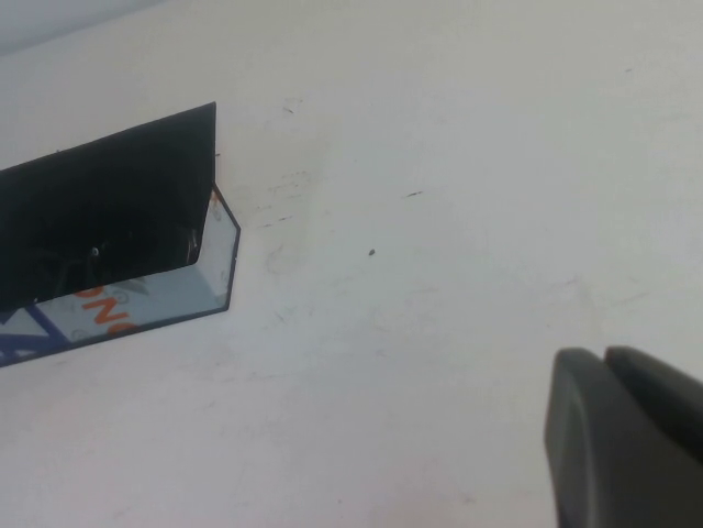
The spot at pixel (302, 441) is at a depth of 286 mm.
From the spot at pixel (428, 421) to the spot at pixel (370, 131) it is 232 mm.
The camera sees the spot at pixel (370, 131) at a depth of 443 mm.
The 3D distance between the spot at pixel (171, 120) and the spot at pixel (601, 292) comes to 278 mm.
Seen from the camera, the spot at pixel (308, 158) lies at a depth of 445 mm.
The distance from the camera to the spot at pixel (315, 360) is 317 mm.
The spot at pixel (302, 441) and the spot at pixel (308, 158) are 219 mm apart.
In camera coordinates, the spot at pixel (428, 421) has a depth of 272 mm.
